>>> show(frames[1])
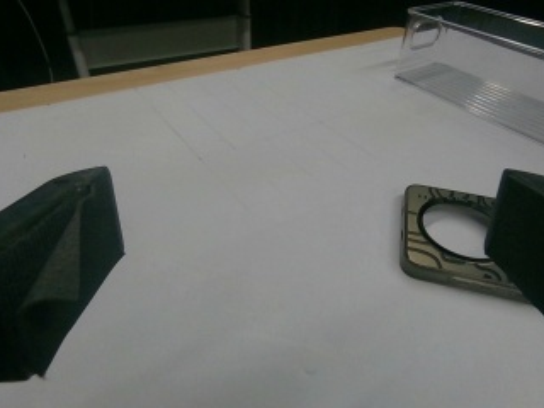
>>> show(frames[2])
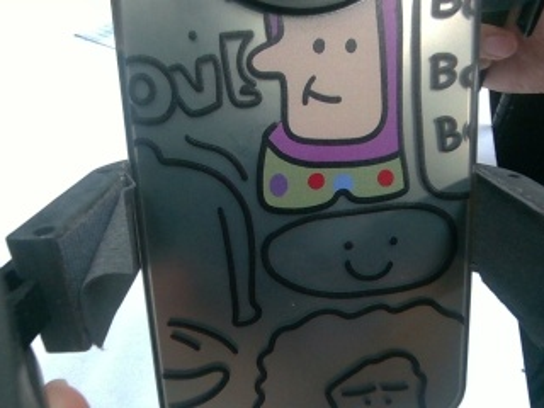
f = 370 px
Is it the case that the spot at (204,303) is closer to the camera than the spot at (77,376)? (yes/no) Yes.
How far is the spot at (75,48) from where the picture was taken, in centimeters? 33.1
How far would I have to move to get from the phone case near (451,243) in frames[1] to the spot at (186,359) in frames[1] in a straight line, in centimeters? 17.1
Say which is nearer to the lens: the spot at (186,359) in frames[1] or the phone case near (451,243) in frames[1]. spot at (186,359) in frames[1]
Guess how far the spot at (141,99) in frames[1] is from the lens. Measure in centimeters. 36.8
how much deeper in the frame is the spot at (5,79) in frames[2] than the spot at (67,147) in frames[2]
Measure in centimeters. 4.3
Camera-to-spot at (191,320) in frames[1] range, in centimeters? 18.3
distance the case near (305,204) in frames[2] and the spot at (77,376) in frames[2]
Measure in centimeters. 12.5
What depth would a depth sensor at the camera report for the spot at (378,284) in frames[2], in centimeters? 8.3
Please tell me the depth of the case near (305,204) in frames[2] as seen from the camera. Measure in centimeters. 7.8
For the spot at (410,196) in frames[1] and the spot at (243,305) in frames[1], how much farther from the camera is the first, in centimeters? 5.8
